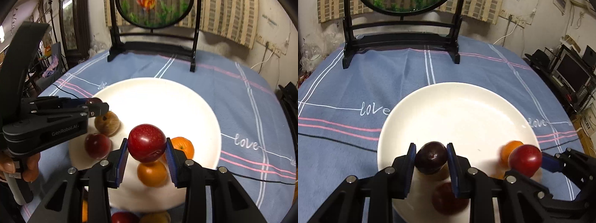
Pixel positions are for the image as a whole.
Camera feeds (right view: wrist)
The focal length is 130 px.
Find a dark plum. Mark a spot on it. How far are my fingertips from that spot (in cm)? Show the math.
Where the fingertips would meet: at (430, 147), depth ≈ 13.1 cm
Dark plum: at (431, 157), depth ≈ 10.6 cm
Forward = object depth − fingertip depth = 10.6 − 13.1 = -2.5 cm
Right of the fingertips ≈ 0.1 cm
Down from the fingertips ≈ 0.3 cm
Total distance = √(forward² + right² + down²) = √((-2.5)² + 0.1² + 0.3²) = 2.5 cm
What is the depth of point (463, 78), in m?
0.317
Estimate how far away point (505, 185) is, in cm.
6.1
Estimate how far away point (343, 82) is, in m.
0.254
